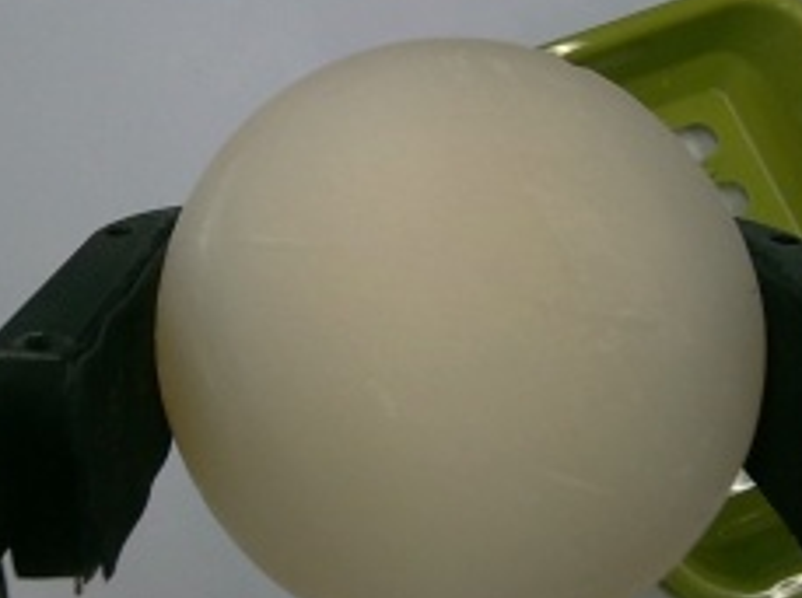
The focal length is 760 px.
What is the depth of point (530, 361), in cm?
7.2
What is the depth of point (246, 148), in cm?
8.1
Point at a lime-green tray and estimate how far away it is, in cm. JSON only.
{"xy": [726, 57], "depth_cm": 20.1}
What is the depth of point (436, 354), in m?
0.072
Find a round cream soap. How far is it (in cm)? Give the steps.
Position in the image: (460, 305)
Edge pixels: (159, 328), (761, 328)
Span in pixels = 761 - 159 = 602 px
Real span ≈ 6.3 cm
Depth = focal length · real span / span in pixels = 760 · 6.3 / 602 = 8.0 cm
